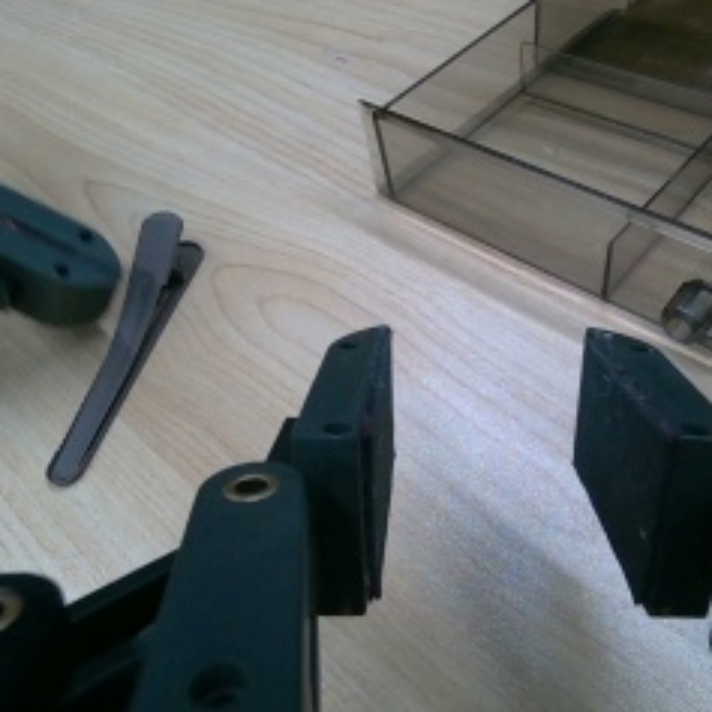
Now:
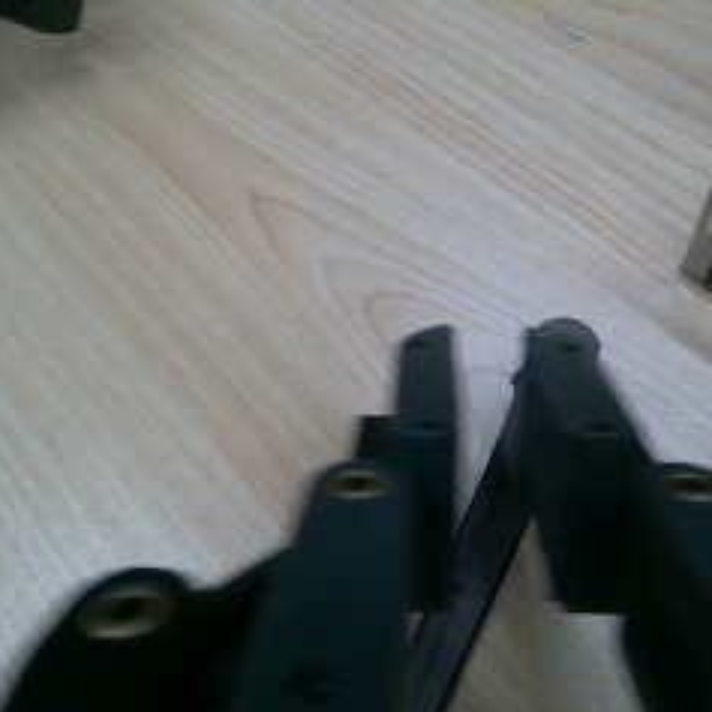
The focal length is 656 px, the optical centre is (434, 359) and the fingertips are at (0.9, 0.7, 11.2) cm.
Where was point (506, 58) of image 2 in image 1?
[288, 78]
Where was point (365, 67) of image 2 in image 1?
[183, 94]
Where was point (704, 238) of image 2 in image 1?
[374, 159]
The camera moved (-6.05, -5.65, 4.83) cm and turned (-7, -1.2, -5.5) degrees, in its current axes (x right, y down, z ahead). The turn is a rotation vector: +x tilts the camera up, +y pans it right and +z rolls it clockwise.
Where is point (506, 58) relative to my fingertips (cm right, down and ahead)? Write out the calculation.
Match in image 1: (288, 78)
Lens distortion: small
With the camera's turn undone = (288, 78) rotated by (7, 1.2, 5.5) degrees = (327, -34)
Disparity in x = 327 - 506 = -179 px
Pixels from centre = 327 - 434 = -107 px
Depth = (focal length * move right - pixels from centre * move ahead) / disparity = (656 * (-6.05) - (-107) * 4.83) / (-179) = (-3968.8 - (-516.81)) / (-179) = -3451.99 / (-179) = 19.3 cm
Right of the camera = (x - centre x) * depth / focal length = (506 - 434) * 19.3 / 656 = 2.1 cm
Down from the camera = (y - centre y) * depth / focal length = (58 - 359) * 19.3 / 656 = -8.9 cm
From the fingertips = (right, down, depth) - fingertips = (2.1, -8.9, 19.3) - (0.9, 0.7, 11.2) = (1.2, -9.6, 8.1) cm
Between the fingers? no
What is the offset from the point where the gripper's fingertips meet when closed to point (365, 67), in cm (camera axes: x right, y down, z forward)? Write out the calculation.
Match in image 1: (183, 94)
Lens distortion: small
With the camera's turn undone = (183, 94) rotated by (7, 1.2, 5.5) degrees = (215, -26)
Disparity in x = 215 - 365 = -150 px
Pixels from centre = 215 - 434 = -219 px
Depth = (focal length * move right - pixels from centre * move ahead) / disparity = (656 * (-6.05) - (-219) * 4.83) / (-150) = (-3968.8 - (-1057.77)) / (-150) = -2911.03 / (-150) = 19.4 cm
Right of the camera = (x - centre x) * depth / focal length = (365 - 434) * 19.4 / 656 = -2.0 cm
Down from the camera = (y - centre y) * depth / focal length = (67 - 359) * 19.4 / 656 = -8.6 cm
From the fingertips = (right, down, depth) - fingertips = (-2.0, -8.6, 19.4) - (0.9, 0.7, 11.2) = (-2.9, -9.3, 8.2) cm
Between the fingers? no
